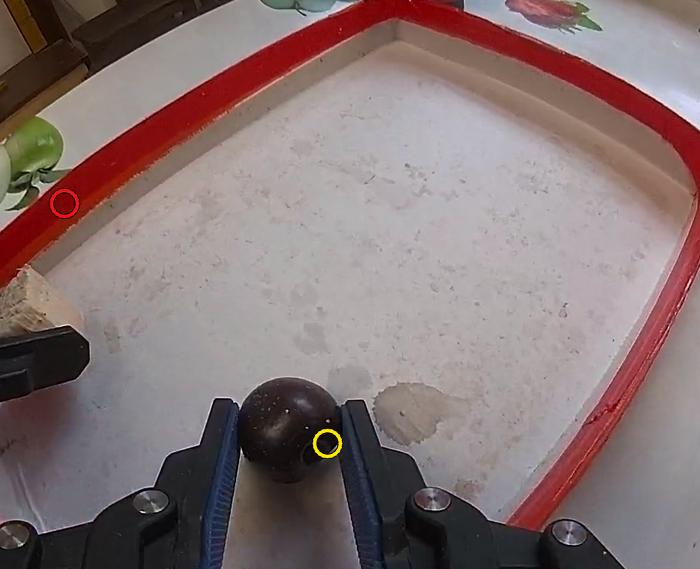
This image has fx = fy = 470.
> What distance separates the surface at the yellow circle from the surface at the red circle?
15.4 cm.
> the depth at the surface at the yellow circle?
11.3 cm.
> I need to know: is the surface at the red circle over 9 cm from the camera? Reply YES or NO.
YES.
